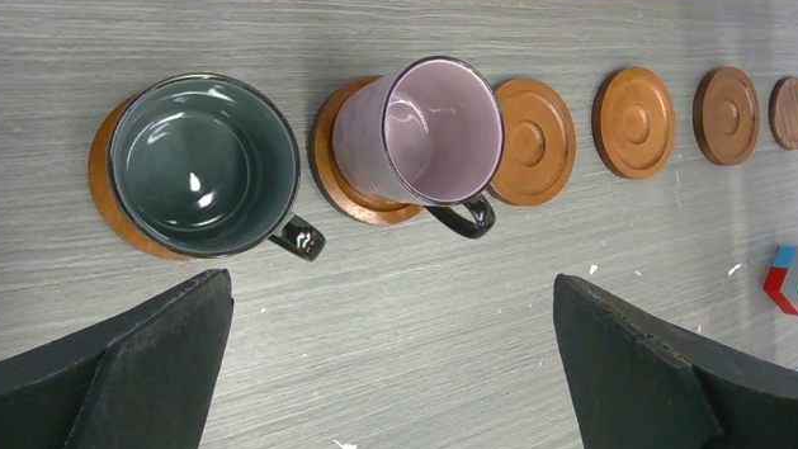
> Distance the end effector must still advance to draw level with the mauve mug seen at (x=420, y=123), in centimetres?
Around 23.2 centimetres.
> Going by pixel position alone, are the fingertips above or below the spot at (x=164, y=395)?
Above.
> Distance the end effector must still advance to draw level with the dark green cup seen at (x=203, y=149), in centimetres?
Around 16.7 centimetres.
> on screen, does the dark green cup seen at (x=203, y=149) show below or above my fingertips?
Above.
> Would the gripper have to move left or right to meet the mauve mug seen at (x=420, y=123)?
Right.
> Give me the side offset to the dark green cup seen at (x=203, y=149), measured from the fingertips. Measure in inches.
Left: 4.7 inches.
